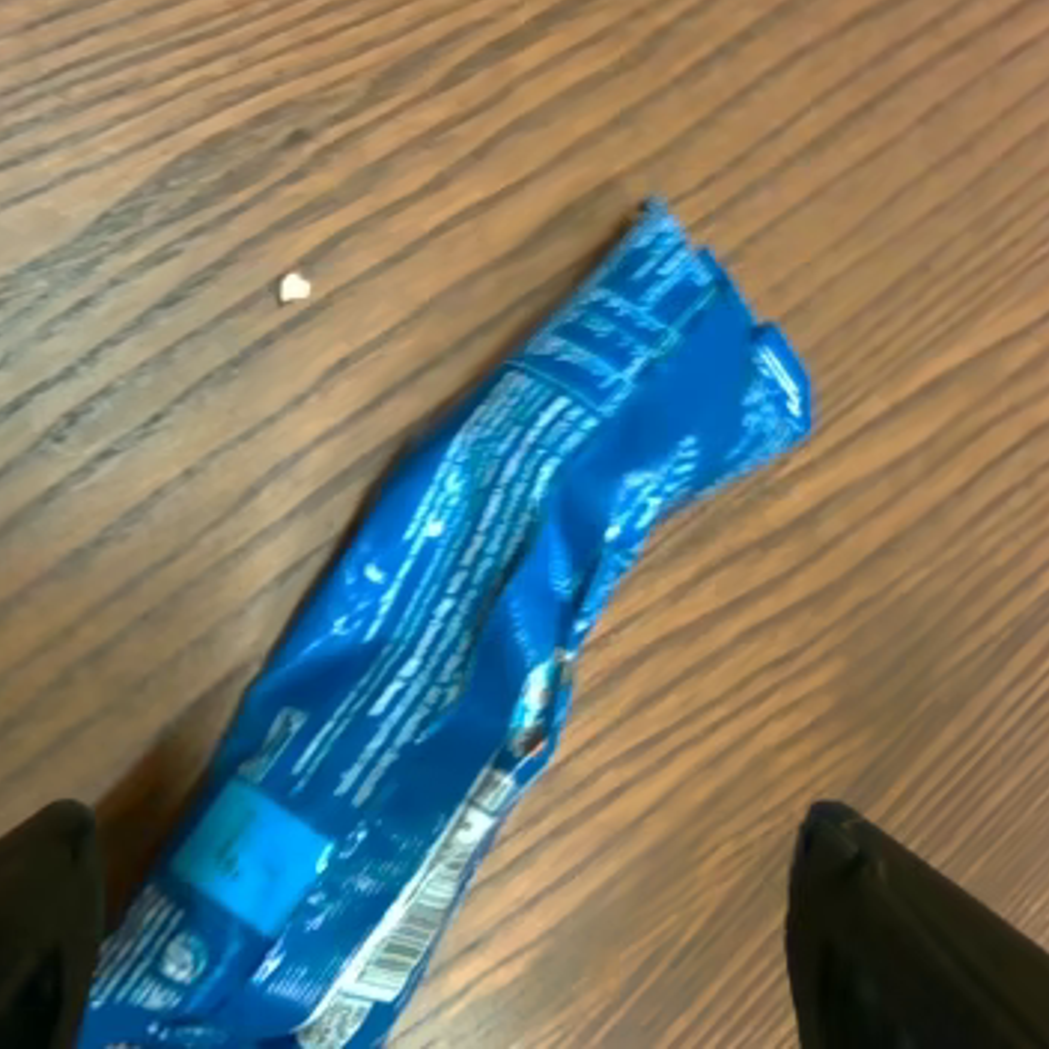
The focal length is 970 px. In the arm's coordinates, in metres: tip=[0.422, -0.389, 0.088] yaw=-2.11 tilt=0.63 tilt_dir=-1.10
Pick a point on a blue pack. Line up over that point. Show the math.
Blue pack: at (385, 749)
Spot straight below the gripper: (260, 732)
Gap right in the picture ~ 0.020 m
Gap up in the picture ~ -0.002 m
Picture right, in the arm's axes = (cos(yaw), sin(yaw)) = (cos(-2.11), sin(-2.11)) = (-0.513, -0.858)
Picture up, in the arm's axes = (-sin(yaw), cos(yaw)) = (0.858, -0.513)
Move = gap right * picture right + gap up * picture up = 0.020 * (-0.513, -0.858) + (-0.002) * (0.858, -0.513) = (-0.012, -0.016) m
Goal = tip + move = (0.422, -0.389) + (-0.012, -0.016) = (0.410, -0.405) m
Length of the move = sqrt((-0.012)**2 + (-0.016)**2) = 0.02000 m
Lined up before moving (within 0.02 m)? 0.02000 >= 0.02, so no
